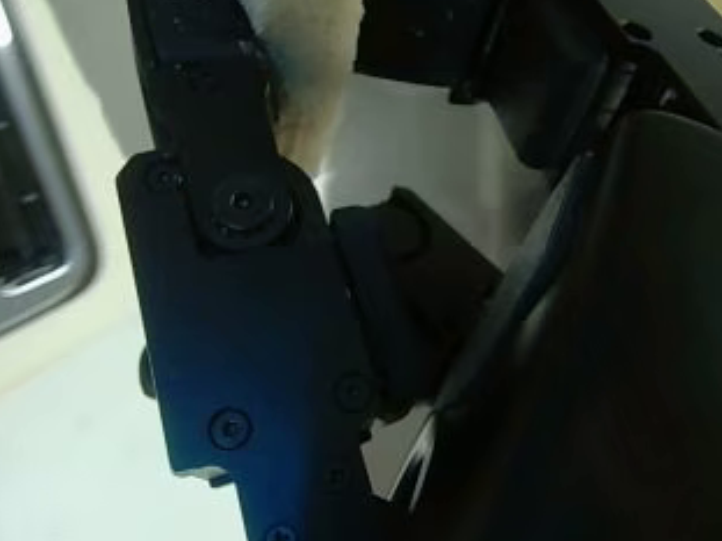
How much distance separates the camera from the surface at (604, 52) (centimetres)? Round it.
It's 10 cm away.
Which one is less deep in the scene, the surface at (19, 49) or the surface at (177, 63)?
The surface at (177, 63) is in front.
From this vantage point, how far off is the surface at (261, 521) (centimetres)? Round it.
Depth: 7 cm.
Please tell me whether the surface at (367, 523) or the surface at (15, 101) is farther from the camera.
The surface at (15, 101) lies farther out.
What distance separates the surface at (247, 103) from the camera (centimetres)? Round it.
I'd estimate 8 cm.
Kindly provide the distance between the surface at (15, 101) and the surface at (367, 523). Measure in centimetres. Round it.
I get 24 cm.
